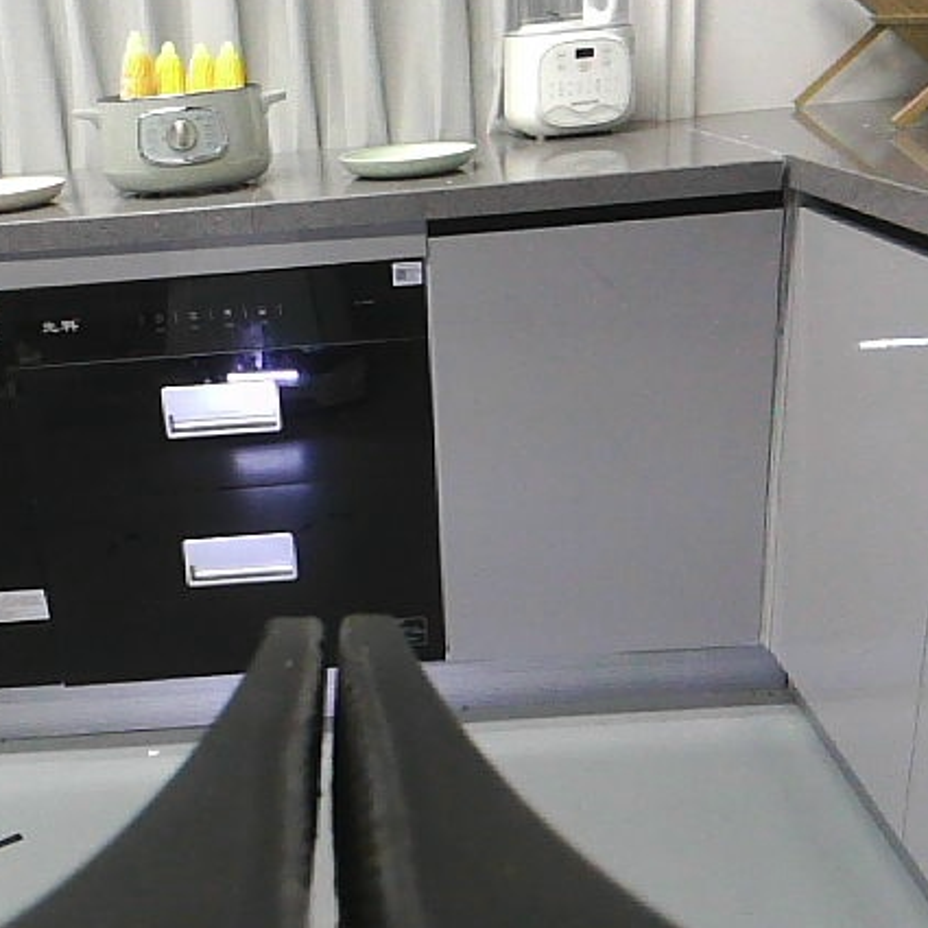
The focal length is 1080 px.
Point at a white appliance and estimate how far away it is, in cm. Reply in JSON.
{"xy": [568, 44], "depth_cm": 173.7}
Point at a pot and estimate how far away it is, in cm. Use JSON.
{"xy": [191, 143], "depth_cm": 147.1}
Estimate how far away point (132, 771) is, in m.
1.634
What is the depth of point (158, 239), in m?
1.426
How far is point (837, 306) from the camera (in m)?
1.281
